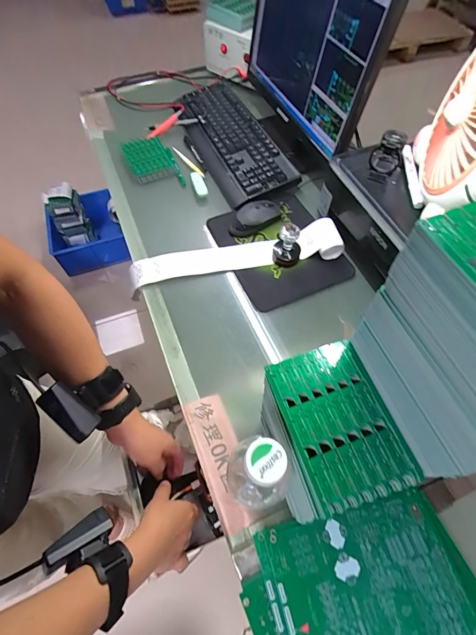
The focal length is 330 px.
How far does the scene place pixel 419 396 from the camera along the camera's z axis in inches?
9.46

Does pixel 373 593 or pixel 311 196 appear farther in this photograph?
pixel 311 196

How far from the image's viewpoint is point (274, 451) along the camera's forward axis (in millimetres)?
249

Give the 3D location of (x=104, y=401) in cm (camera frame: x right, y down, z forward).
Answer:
(-16.3, 10.2, 40.6)

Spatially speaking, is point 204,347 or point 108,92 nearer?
point 204,347

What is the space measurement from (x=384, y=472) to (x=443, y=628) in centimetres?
24.5

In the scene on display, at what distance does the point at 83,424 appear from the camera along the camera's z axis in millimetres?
376

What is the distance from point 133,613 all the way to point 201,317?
0.953m

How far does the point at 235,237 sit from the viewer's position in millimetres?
652

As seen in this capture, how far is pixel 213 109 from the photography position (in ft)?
2.719

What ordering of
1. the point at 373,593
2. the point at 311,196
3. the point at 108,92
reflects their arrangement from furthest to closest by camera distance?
the point at 108,92, the point at 311,196, the point at 373,593

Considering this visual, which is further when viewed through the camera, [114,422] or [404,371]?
[114,422]

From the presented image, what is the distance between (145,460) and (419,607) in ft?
1.163

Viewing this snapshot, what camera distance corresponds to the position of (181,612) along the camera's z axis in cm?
95.8

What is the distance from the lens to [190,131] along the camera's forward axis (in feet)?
2.705

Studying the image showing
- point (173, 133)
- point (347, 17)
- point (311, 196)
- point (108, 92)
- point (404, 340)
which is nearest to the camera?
point (404, 340)

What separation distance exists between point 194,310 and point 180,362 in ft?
0.333

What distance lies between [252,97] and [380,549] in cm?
101.3

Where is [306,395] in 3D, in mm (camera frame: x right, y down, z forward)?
(61, 70, 296)

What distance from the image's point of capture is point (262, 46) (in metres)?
0.860

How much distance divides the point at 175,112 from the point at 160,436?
79.0cm

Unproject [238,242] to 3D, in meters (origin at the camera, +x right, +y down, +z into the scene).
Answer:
(0.002, -0.147, 0.651)

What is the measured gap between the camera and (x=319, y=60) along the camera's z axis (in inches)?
23.08
